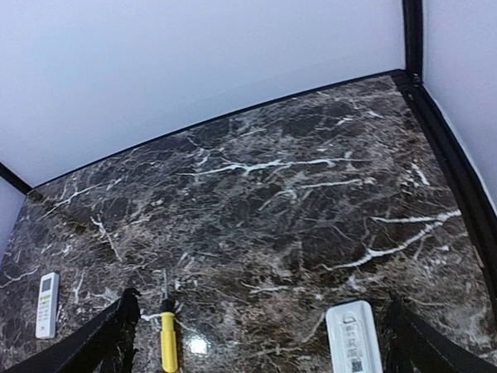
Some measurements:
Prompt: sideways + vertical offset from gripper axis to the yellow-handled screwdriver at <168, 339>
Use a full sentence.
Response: To line the gripper up with the yellow-handled screwdriver at <168, 339> in its own frame, it should move 11.5 centimetres to the left and 23.6 centimetres down.

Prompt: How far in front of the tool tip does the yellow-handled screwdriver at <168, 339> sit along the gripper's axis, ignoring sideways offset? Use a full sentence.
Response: Along where the gripper points, the separation between its tips and the yellow-handled screwdriver at <168, 339> is 12.6 centimetres.

